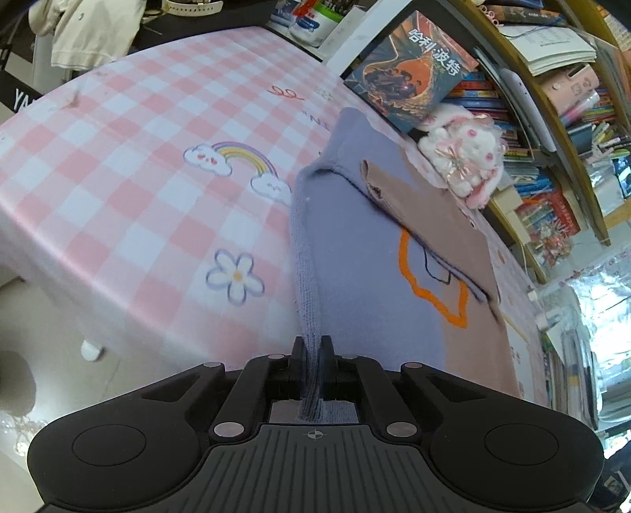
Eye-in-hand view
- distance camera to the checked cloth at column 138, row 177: 6.8 inches.
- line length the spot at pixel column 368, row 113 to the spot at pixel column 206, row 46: 12.6 inches.
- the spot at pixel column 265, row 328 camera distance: 7.2 inches.
